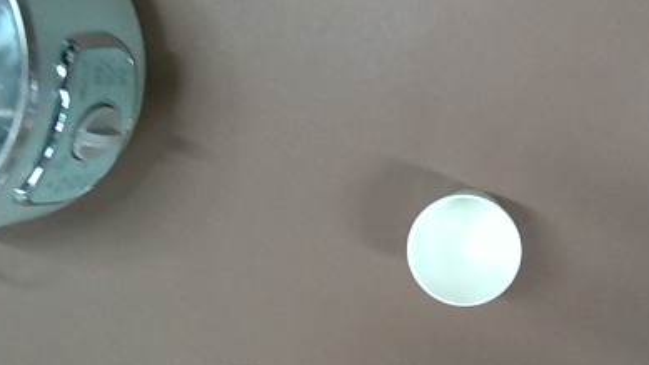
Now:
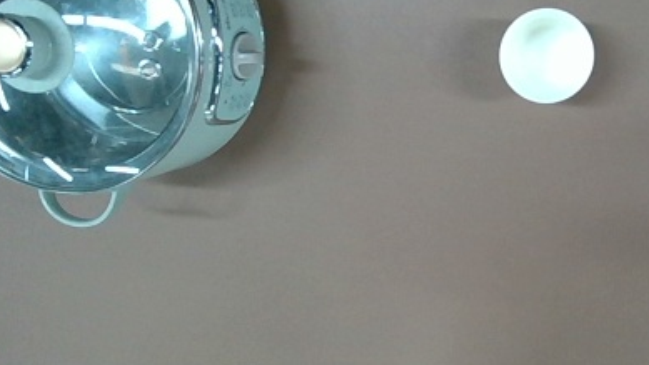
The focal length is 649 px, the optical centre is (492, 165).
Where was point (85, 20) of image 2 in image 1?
out of view
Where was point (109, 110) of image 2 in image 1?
out of view
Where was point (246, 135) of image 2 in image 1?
[85, 207]
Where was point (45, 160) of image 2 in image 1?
out of view
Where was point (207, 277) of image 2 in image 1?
out of view
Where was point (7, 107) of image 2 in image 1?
out of view
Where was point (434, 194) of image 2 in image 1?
[292, 337]
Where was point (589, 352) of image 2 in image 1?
out of view
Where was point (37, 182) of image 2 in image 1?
out of view
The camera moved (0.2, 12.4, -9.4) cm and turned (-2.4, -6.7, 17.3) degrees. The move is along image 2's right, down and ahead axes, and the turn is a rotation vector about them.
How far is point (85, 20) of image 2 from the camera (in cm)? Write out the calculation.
In image 1: out of view, so can't triangulate
Estimated depth ~ 55.3 cm
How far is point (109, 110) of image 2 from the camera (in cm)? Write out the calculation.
In image 1: out of view, so can't triangulate
Estimated depth ~ 56.3 cm
